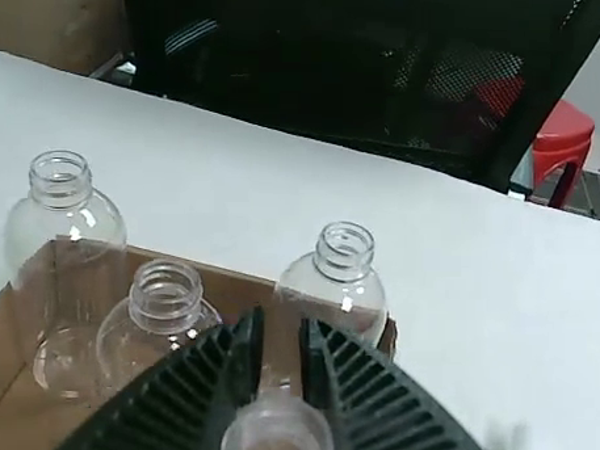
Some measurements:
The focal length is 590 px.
### What depth would a depth sensor at the camera report for the surface at (306, 33)? No need to be exact.
About 555 mm.

### the depth at the surface at (401, 125)? No need to be exact.
About 610 mm from the camera.

### When you look at this picture and think about how far things are from the camera, which would you say is nearer, the surface at (32, 432) or the surface at (588, 223)?
Pretty sure it's the surface at (32, 432).

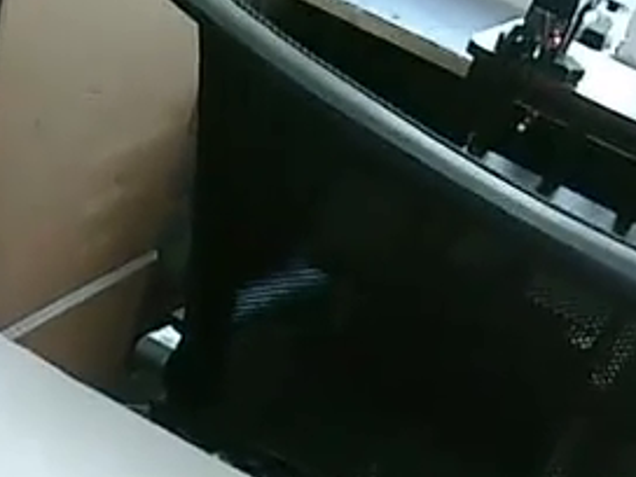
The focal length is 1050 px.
### What depth would a depth sensor at the camera report for the surface at (515, 260)? No need to be exact.
About 547 mm.

### the depth at the surface at (106, 220)? No need to be exact.
About 1517 mm from the camera.

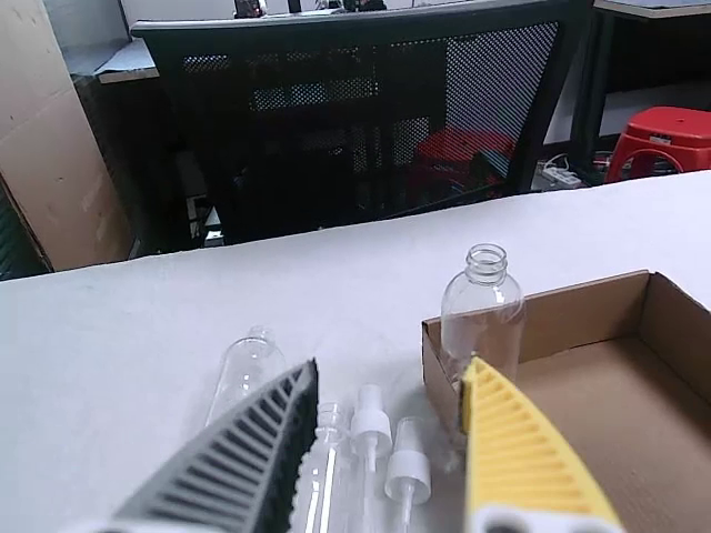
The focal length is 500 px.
### What depth would a depth sensor at the camera report for the surface at (387, 448)? No need to be exact.
About 275 mm.

### the depth at the surface at (181, 190)? No need to be exact.
About 1906 mm from the camera.

